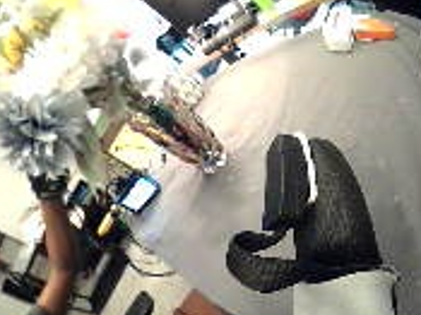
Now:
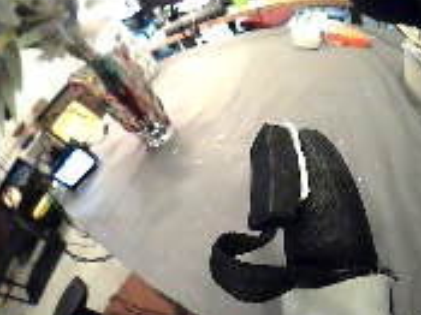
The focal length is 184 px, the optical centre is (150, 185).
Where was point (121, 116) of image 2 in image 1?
[178, 151]
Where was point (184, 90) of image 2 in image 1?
[231, 111]
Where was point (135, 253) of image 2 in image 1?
[197, 271]
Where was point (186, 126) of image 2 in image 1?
[238, 149]
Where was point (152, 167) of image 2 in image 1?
[210, 192]
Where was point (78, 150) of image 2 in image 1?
[141, 179]
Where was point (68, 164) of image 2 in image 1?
[133, 192]
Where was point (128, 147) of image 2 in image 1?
[186, 175]
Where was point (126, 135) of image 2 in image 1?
[183, 165]
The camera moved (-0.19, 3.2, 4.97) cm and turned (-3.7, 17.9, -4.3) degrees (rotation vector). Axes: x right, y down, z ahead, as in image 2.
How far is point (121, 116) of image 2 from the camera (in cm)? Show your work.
In image 1: (178, 151)
Lens distortion: small
Corrected for the turn = (178, 151) rotated by (3.7, -17.9, 4.3) degrees = (123, 139)
Parallax in y = 139 - 116 = 23 px
Pixels from centre = 139 - 185 = -46 px
Depth = (focal length · move down - pixels from centre · move ahead) / parallax = (184 · 3.2 - (-46) · 4.97) / 23 = (588.8 - (-228.62)) / 23 = 817.42 / 23 = 35.5 cm
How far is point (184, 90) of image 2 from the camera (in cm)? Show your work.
In image 1: (231, 111)
Lens distortion: too large to triangulate
Depth by eye ≈ 50.0 cm
